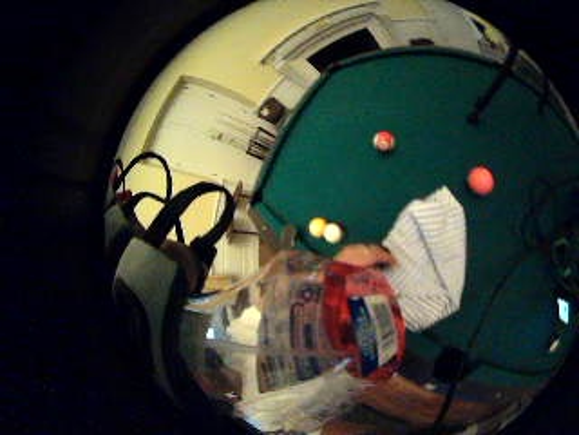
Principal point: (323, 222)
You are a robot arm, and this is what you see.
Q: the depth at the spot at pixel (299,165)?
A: 61.4 cm
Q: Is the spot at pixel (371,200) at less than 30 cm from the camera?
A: No
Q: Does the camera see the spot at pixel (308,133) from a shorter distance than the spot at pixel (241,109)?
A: Yes
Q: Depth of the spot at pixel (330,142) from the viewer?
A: 51.2 cm
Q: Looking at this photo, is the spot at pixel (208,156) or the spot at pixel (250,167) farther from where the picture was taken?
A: The spot at pixel (250,167)
